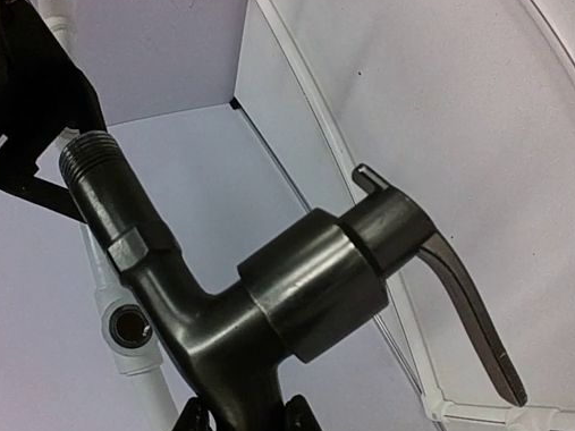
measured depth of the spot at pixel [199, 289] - 0.09 m
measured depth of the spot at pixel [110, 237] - 0.09 m
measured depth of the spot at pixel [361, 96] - 0.54 m
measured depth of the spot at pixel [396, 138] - 0.51 m
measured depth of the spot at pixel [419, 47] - 0.42 m
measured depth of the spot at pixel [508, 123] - 0.35 m
